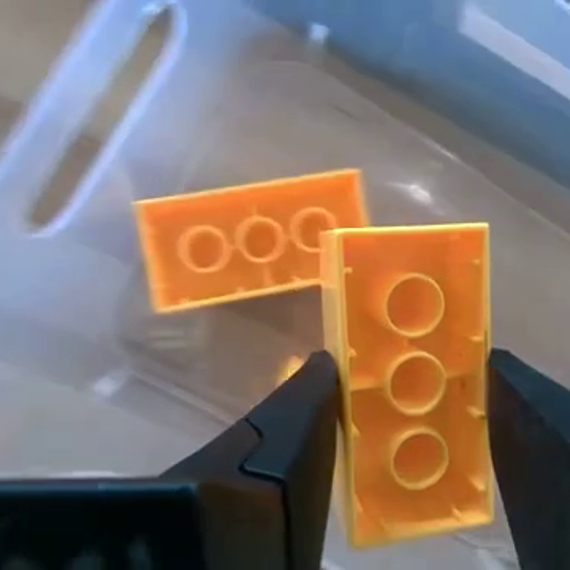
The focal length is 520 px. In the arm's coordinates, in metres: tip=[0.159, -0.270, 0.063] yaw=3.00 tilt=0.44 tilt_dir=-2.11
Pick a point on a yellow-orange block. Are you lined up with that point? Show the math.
Yellow-orange block: at (402, 274)
Where the gripper would land: (410, 374)
Gap right in the image ≈ -0.005 m
Gap up in the image ≈ 0.021 m
Image right, in the arm's axes = (cos(yaw), sin(yaw)) = (cos(3.00), sin(3.00)) = (-0.990, 0.141)
Image up, in the arm's axes = (-sin(yaw), cos(yaw)) = (-0.141, -0.990)
Move = gap right × image right + gap up × image up = -0.005 × (-0.990, 0.141) + 0.021 × (-0.141, -0.990) = (0.002, -0.021) m
New position = tip + move = (0.159, -0.270) + (0.002, -0.021) = (0.161, -0.291) m
Length of the move = √(0.002² + (-0.021)²) = 0.021 m
Lined up (within 0.02 m)? 0.021 ≥ 0.02, so no
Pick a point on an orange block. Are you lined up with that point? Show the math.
Orange block: at (230, 238)
Where the gripper would land: (410, 374)
Gap right in the image ≈ -0.041 m
Gap up in the image ≈ 0.034 m
Image right, in the arm's axes = (cos(yaw), sin(yaw)) = (cos(3.00), sin(3.00)) = (-0.990, 0.141)
Image up, in the arm's axes = (-sin(yaw), cos(yaw)) = (-0.141, -0.990)
Move = gap right × image right + gap up × image up = -0.041 × (-0.990, 0.141) + 0.034 × (-0.141, -0.990) = (0.036, -0.039) m
New position = tip + move = (0.159, -0.270) + (0.036, -0.039) = (0.195, -0.309) m
Length of the move = √(0.036² + (-0.039)²) = 0.053 m
Lined up (within 0.02 m)? 0.053 ≥ 0.02, so no
